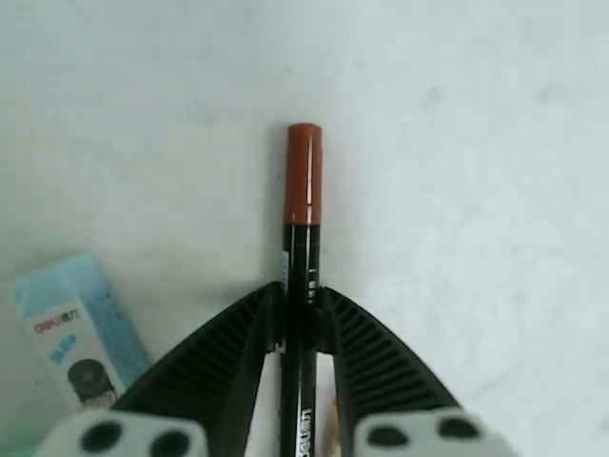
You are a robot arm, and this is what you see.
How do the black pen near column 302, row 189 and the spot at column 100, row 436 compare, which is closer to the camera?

The spot at column 100, row 436 is closer.

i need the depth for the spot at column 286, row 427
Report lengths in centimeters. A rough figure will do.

I'd say 14 centimeters.

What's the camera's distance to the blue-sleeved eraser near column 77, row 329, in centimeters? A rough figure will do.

That's 12 centimeters.

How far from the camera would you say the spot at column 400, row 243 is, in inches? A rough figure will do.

It's about 5 inches away.

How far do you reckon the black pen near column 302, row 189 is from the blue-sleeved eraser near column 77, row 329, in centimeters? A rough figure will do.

Roughly 8 centimeters.

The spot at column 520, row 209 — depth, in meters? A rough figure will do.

About 0.13 meters.

